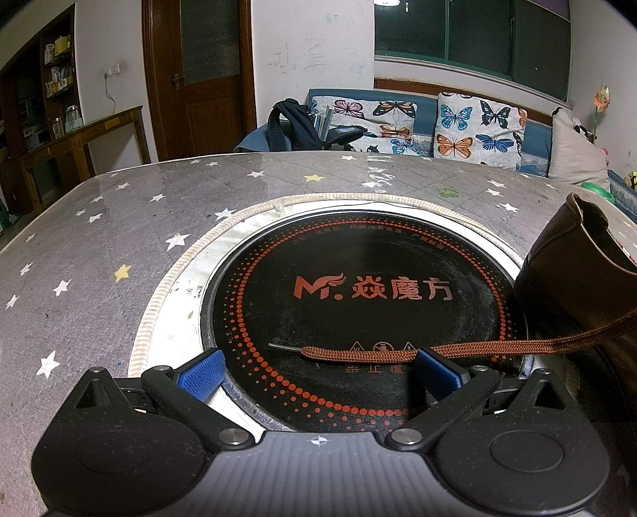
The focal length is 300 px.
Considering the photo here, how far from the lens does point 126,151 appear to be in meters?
1.868

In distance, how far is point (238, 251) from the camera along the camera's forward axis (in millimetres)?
239

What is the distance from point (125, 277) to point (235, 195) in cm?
16.3

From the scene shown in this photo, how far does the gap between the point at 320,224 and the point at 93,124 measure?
1943 mm

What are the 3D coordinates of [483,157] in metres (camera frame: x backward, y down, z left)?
(-1.418, -0.713, -0.948)

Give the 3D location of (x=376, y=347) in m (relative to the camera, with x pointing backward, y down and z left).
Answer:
(-0.165, 0.039, -0.032)

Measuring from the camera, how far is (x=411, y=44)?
5.921ft

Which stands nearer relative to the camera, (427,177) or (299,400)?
(299,400)

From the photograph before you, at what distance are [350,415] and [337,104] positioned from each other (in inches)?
67.40

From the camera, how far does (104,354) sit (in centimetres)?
15.0

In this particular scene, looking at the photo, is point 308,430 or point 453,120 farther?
point 453,120

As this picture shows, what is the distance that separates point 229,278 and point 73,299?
0.147m

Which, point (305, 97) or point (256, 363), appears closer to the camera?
point (256, 363)

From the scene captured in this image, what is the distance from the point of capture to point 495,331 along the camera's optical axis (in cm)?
16.9

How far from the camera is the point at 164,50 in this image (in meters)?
1.478

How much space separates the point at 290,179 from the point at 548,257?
0.985 feet

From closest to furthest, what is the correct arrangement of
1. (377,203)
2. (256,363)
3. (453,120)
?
1. (256,363)
2. (377,203)
3. (453,120)

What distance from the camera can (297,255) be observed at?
0.235 metres

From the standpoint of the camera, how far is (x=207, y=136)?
205.0 cm

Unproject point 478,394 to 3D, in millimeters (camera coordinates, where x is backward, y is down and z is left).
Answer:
(-77, 35, -48)

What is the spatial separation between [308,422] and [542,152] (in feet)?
7.365

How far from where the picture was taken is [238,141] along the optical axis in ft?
6.770

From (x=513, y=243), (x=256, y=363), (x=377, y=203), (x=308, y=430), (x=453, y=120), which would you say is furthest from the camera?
(x=453, y=120)
